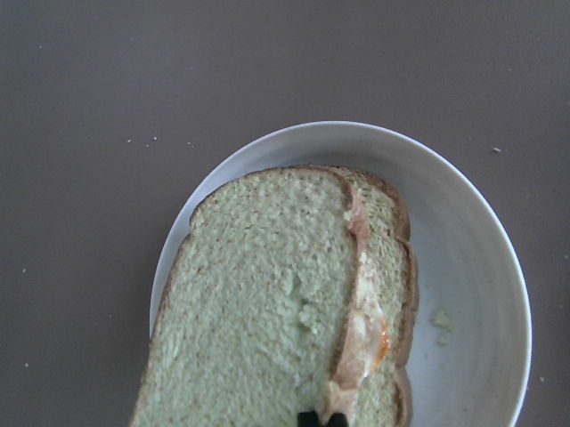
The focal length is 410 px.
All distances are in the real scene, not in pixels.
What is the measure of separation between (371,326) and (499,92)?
141 mm

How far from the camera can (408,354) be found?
0.193 meters

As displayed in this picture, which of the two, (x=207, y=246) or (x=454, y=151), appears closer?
(x=207, y=246)

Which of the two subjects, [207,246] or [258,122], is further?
[258,122]

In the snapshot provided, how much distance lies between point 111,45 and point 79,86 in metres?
0.049

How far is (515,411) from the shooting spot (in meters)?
0.173

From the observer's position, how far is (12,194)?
0.402 meters

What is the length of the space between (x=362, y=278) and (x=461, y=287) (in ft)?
0.228

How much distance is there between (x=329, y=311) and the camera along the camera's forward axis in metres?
0.152

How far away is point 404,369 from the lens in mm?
182

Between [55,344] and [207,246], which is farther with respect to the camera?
[55,344]

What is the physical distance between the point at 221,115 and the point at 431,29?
14.7cm

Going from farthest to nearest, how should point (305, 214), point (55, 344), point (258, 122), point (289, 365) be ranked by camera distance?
point (55, 344)
point (258, 122)
point (305, 214)
point (289, 365)

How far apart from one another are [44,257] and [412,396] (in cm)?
32.0

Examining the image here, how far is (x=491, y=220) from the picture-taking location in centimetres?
18.7

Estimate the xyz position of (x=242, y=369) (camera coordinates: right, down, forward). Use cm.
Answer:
(-1.7, 6.1, 16.0)

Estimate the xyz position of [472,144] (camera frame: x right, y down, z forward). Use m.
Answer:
(0.095, -0.035, 0.211)

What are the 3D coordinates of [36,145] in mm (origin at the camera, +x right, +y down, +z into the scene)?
(-241, -65, 398)

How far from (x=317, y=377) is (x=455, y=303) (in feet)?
0.288

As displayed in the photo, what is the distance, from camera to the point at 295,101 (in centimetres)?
26.7

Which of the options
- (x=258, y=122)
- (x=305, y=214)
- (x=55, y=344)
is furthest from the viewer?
(x=55, y=344)

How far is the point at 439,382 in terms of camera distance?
193 mm

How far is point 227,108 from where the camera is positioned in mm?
293
